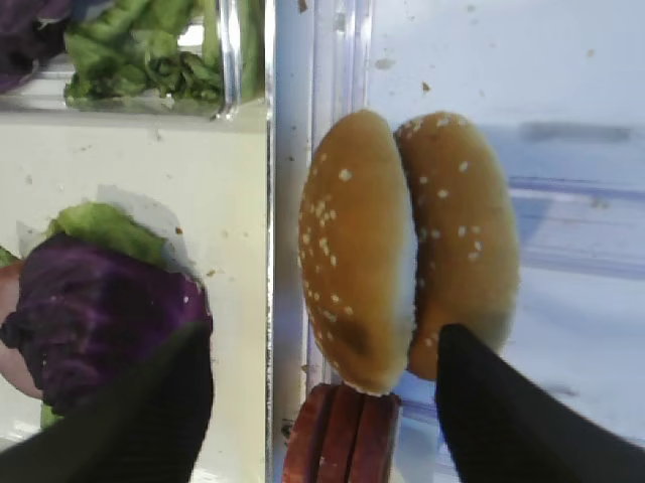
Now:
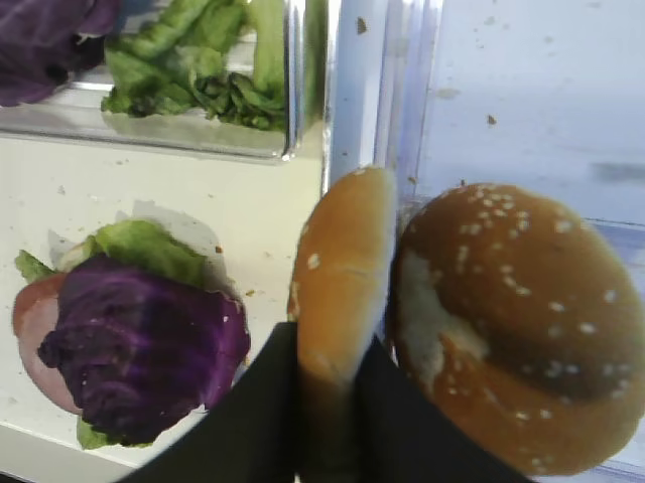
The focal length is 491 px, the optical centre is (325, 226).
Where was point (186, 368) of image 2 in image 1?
[147, 347]
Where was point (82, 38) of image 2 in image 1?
[42, 24]
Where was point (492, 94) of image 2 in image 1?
[425, 62]
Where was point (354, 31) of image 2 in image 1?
[296, 10]
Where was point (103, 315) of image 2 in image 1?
[62, 292]
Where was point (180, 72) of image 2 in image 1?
[137, 56]
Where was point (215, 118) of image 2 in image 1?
[168, 96]
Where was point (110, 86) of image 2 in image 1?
[72, 73]
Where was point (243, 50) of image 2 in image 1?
[194, 32]
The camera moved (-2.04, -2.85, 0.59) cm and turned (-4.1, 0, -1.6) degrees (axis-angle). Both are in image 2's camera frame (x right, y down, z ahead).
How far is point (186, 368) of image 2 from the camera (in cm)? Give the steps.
Same point in image 1: (147, 347)
Lens distortion: small
With the camera's turn undone = (147, 347) rotated by (4.1, 0, 1.6) degrees = (147, 305)
Parallax in y = 305 − 368 = -63 px
Pixels from centre = 305 − 226 = 79 px
Depth = (focal length × move down − pixels from centre × move ahead) ÷ parallax = (491 × (-2.85) − 79 × 0.59) ÷ (-63) = (-1399.35 − 46.61) ÷ (-63) = -1445.96 ÷ (-63) = 23.0 cm
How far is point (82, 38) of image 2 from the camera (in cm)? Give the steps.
Same point in image 1: (42, 24)
Lens distortion: small
With the camera's turn undone = (42, 24) rotated by (4.1, 0, 1.6) degrees = (39, -27)
Parallax in y = -27 − 38 = -65 px
Pixels from centre = -27 − 226 = -253 px
Depth = (focal length × move down − pixels from centre × move ahead) ÷ parallax = (491 × (-2.85) − (-253) × 0.59) ÷ (-65) = (-1399.35 − (-149.27)) ÷ (-65) = -1250.08 ÷ (-65) = 19.2 cm
